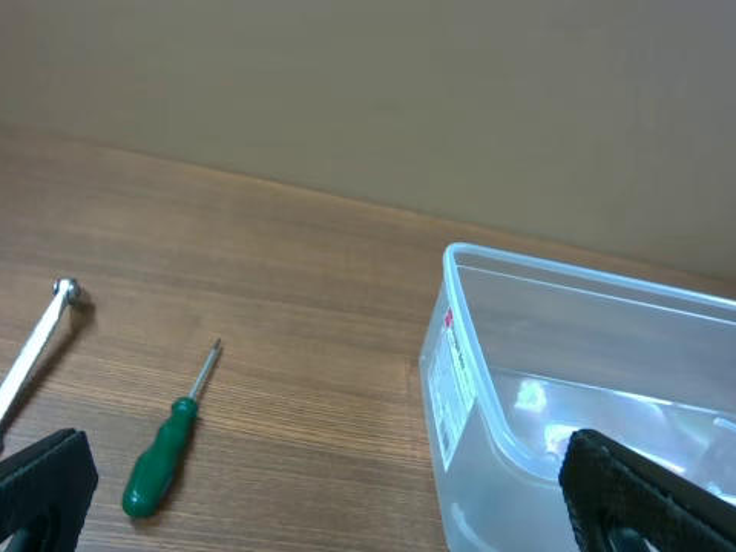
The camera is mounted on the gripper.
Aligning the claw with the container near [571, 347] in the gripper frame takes 182 millimeters right and 141 millimeters down.
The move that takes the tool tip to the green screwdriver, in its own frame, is 88 millimeters left, 123 millimeters down and 115 millimeters forward.
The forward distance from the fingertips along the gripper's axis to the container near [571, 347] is 245 millimeters.
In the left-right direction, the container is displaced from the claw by 182 millimeters right.
